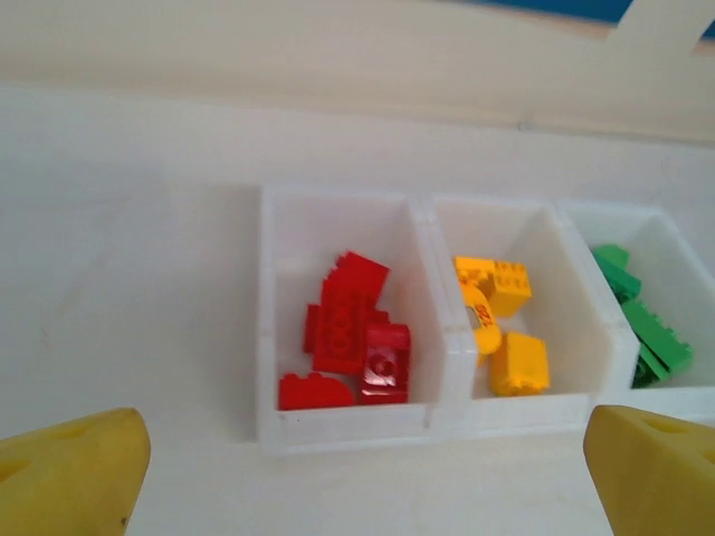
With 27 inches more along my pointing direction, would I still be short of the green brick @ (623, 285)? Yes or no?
no
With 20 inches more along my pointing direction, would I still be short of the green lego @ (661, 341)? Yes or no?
no
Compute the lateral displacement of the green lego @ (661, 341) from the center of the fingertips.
right: 24.7 centimeters
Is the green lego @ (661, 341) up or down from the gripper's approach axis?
down
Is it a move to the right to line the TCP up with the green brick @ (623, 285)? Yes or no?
yes
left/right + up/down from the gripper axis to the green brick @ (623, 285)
right: 23.6 centimeters / down: 11.2 centimeters
